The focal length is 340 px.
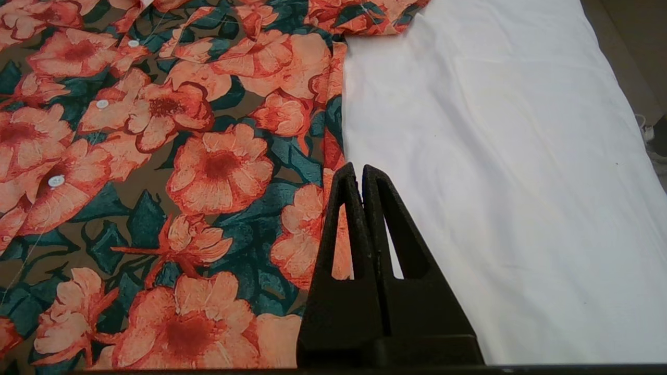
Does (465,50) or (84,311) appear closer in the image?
(84,311)

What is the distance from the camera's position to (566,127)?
13.13 inches

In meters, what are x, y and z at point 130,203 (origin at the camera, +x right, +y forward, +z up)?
(-0.187, 0.303, -0.014)

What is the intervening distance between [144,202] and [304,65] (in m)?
0.229

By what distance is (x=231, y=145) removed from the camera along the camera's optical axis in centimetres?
33.0

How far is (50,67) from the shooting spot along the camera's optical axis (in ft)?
1.314

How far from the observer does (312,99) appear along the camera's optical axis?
1.199ft

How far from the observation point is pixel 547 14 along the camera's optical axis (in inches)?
16.79

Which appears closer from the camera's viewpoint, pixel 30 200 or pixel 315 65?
pixel 30 200

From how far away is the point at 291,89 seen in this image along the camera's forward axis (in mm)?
377

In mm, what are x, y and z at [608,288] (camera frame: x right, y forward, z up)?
(208, 252, -76)

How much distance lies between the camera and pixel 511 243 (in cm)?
26.9

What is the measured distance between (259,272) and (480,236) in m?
0.181

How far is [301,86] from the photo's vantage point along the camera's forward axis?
14.91 inches

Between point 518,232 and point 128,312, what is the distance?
12.43 inches

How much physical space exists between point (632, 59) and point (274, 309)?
1279mm

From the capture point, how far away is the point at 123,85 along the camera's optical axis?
383 millimetres

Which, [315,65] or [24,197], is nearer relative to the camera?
[24,197]

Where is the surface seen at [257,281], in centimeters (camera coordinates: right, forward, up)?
(-6.1, 26.3, -7.3)

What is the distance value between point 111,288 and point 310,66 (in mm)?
299

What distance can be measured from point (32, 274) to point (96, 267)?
0.049m
